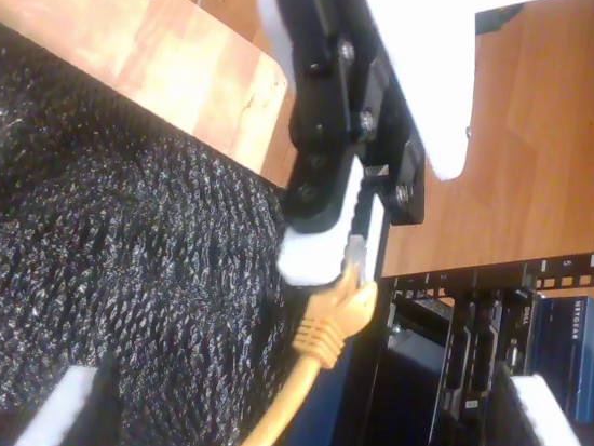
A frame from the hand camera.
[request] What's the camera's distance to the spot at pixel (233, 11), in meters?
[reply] Roughly 1.857 meters from the viewpoint.
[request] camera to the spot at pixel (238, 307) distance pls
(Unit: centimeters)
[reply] Roughly 58.6 centimeters.
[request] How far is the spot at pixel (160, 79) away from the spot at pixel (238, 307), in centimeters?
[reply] ~25.9 centimeters
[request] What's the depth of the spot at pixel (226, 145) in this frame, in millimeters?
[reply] Close to 719 millimeters.
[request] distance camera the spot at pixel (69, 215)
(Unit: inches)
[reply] Roughly 19.9 inches.
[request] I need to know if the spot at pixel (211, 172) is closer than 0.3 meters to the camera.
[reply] no
